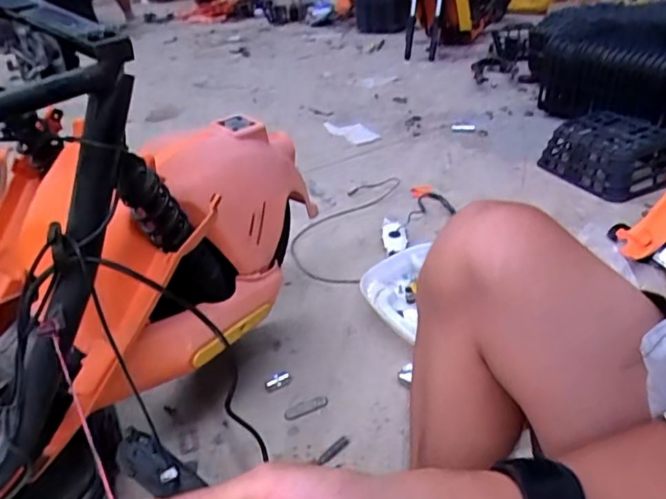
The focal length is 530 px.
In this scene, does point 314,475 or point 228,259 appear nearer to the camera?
point 314,475

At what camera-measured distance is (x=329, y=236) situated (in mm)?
1328

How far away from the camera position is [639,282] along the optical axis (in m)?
1.022

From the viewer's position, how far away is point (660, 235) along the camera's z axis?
3.220ft

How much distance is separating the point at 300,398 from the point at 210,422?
14.1 cm

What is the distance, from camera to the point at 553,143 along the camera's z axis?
4.905ft

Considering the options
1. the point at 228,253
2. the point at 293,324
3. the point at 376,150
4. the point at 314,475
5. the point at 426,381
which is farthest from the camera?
the point at 376,150

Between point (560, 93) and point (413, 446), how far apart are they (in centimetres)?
159.5

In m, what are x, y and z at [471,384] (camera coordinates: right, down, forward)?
(0.109, 0.106, 0.408)

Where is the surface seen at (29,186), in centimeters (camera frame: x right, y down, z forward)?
(-36.0, -7.5, 64.8)

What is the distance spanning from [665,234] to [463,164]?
73.1 cm

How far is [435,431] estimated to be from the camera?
0.444 metres

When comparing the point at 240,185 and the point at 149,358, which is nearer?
the point at 149,358

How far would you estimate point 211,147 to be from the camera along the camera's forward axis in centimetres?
67.3

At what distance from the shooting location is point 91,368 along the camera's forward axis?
59.1 centimetres

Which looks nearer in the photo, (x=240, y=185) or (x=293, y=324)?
(x=240, y=185)

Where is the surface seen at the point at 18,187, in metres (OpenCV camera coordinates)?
(-0.372, -0.074, 0.648)

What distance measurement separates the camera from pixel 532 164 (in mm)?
1537

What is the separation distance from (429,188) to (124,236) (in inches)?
42.12

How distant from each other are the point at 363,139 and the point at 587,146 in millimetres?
842

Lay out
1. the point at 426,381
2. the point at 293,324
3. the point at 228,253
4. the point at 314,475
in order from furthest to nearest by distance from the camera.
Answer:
the point at 293,324, the point at 228,253, the point at 426,381, the point at 314,475

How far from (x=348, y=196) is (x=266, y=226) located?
75.6 centimetres

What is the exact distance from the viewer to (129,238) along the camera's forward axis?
555 mm
